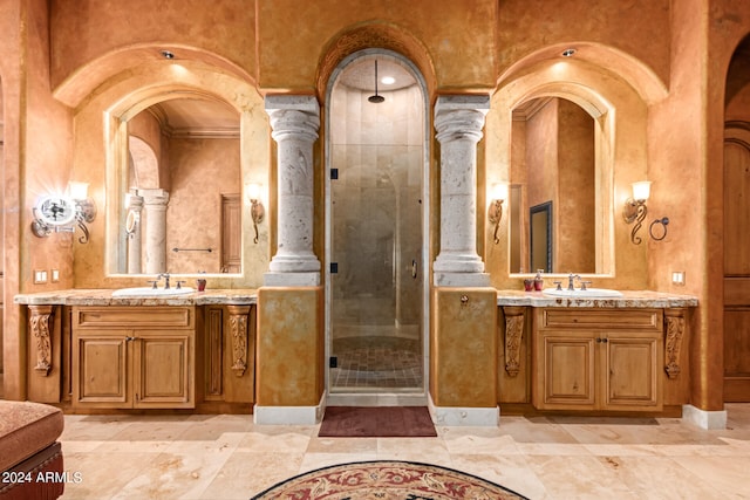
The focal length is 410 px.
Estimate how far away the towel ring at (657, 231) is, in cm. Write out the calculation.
Edge pixels: (660, 218), (660, 241)
Actual size ≈ 20.8 cm
Size in the image = 241 − 218 = 23 px
Distance = focal length × actual size / size in the image = 410 × 20.8 / 23 = 370.8 cm
